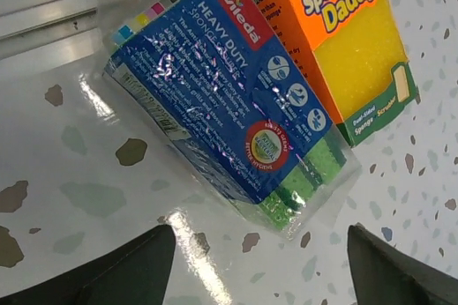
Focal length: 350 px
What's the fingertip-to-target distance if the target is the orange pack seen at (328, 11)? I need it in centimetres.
12.4 cm
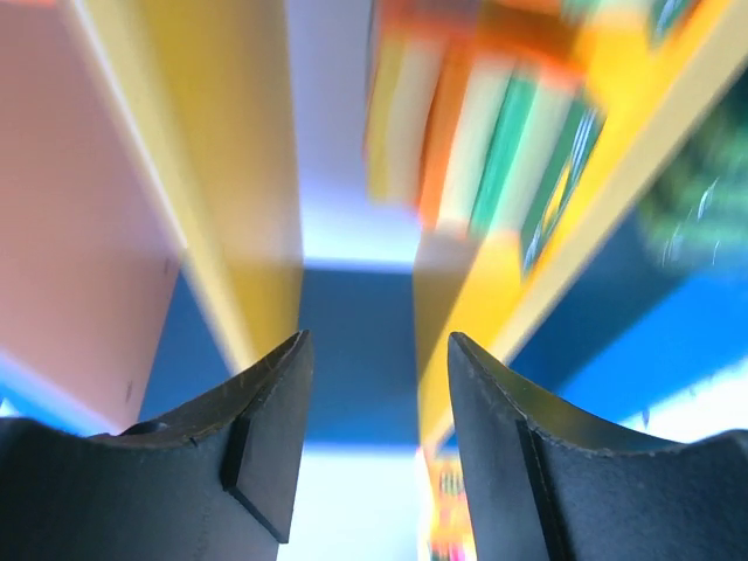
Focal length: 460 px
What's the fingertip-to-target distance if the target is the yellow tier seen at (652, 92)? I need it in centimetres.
10.6 cm
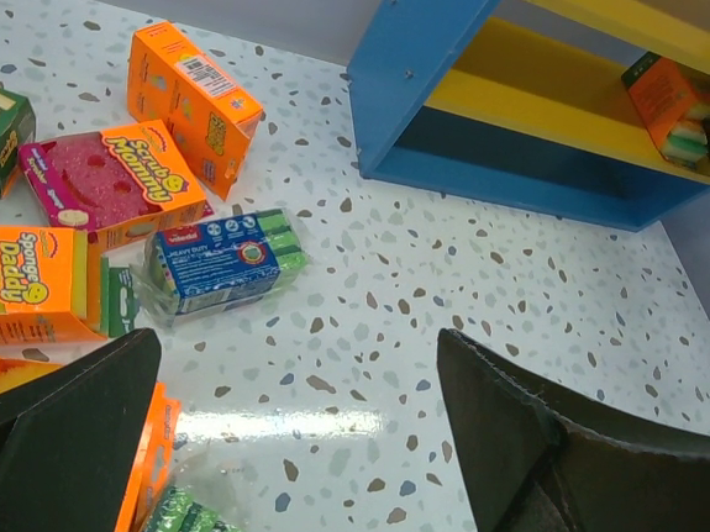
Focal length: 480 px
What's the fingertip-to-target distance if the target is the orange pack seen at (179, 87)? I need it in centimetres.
37.1 cm
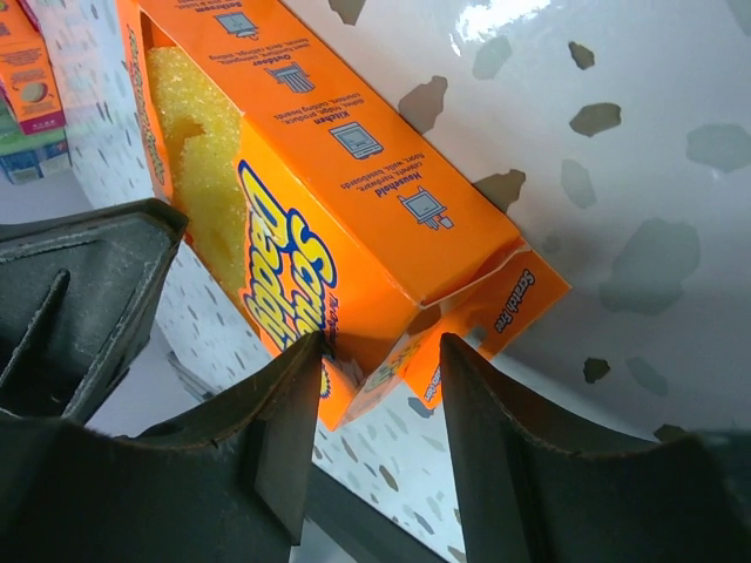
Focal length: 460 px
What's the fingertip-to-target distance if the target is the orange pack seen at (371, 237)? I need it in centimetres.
5.3 cm
